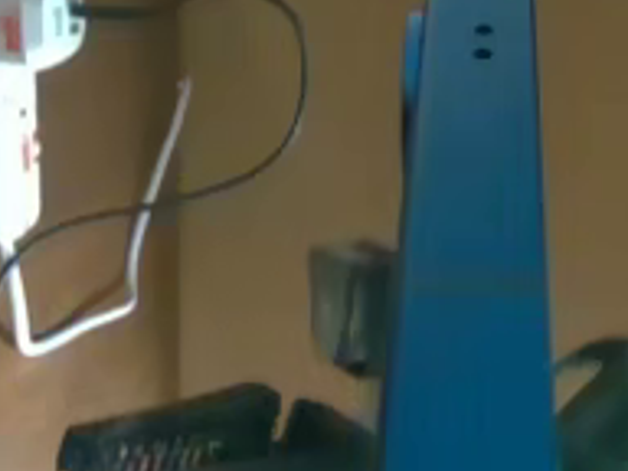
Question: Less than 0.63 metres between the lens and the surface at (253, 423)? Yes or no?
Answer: yes

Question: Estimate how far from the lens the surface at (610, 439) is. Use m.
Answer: 0.366

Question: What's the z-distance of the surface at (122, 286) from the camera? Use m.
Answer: 0.904

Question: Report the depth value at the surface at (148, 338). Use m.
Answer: 0.982

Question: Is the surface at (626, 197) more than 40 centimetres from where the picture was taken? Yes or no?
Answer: yes

